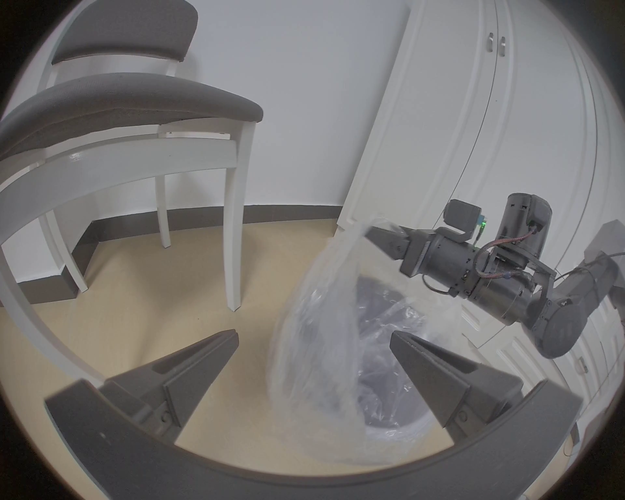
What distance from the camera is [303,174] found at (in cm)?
79.1

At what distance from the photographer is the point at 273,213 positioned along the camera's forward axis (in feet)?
2.710

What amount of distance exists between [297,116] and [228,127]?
0.556 m

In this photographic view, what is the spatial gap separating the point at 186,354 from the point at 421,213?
64.9 centimetres

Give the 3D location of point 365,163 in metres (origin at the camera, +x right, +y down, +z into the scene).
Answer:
(0.227, -0.369, 0.651)

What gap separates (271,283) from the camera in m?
0.522

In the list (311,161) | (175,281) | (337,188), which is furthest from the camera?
(337,188)

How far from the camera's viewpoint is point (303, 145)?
0.691 m

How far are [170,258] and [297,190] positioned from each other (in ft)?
2.082

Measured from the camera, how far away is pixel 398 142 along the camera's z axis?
0.517 m

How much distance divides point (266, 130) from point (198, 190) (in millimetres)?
356

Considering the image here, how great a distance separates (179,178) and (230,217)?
0.454 metres

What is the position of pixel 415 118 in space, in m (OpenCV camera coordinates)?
(0.369, -0.467, 0.440)

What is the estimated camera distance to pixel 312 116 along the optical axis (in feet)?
2.040

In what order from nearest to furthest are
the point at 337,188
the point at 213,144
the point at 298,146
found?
the point at 213,144 < the point at 298,146 < the point at 337,188

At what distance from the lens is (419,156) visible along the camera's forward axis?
0.473 m

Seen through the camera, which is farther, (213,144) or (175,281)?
(175,281)

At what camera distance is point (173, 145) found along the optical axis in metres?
0.122

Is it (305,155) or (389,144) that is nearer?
(389,144)

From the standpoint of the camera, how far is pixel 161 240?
1.559 ft

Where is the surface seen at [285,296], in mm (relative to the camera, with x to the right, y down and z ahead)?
(-79, 141, 498)

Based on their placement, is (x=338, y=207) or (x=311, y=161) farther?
(x=338, y=207)

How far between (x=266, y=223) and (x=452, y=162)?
2.664ft
